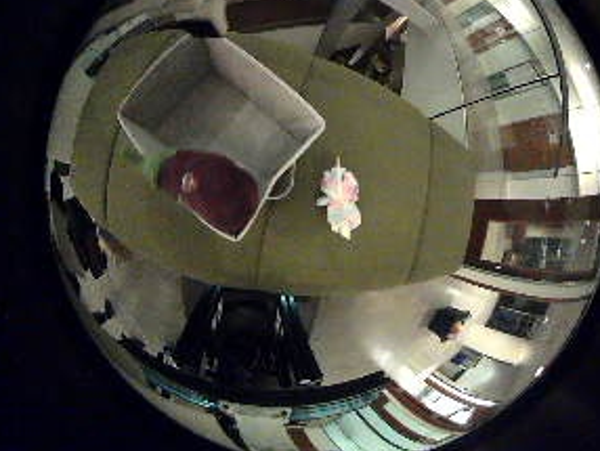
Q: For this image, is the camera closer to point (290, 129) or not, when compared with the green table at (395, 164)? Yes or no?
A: yes
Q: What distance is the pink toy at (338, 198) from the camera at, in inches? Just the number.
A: 12.9
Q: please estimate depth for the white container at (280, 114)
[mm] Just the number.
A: 277
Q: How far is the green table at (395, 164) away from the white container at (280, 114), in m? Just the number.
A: 0.393
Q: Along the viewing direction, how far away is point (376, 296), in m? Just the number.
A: 1.164
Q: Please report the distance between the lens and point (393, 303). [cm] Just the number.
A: 122.8
